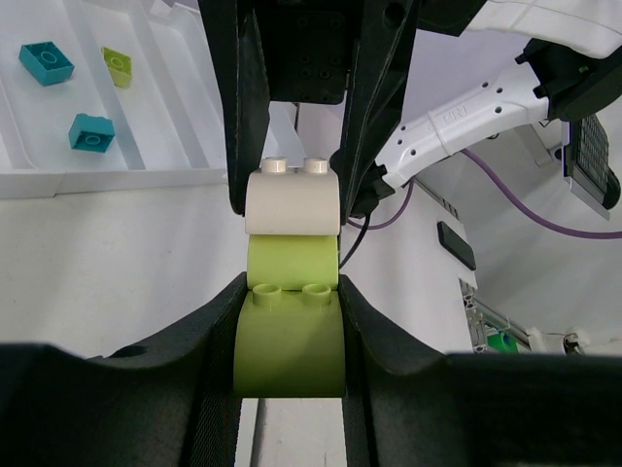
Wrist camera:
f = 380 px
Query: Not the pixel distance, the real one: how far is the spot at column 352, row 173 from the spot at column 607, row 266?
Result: 161.0 centimeters
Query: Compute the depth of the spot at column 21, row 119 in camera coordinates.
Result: 35.3 centimeters
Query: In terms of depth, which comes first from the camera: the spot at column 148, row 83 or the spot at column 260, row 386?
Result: The spot at column 260, row 386
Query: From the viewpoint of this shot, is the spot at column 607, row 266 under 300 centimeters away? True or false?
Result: True
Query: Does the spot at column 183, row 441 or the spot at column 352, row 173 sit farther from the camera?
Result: The spot at column 352, row 173
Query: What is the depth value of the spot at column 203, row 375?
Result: 7.9 centimeters
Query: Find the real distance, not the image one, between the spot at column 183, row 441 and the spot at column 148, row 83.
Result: 50.4 centimeters
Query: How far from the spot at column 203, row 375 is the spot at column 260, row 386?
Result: 3.0 centimeters
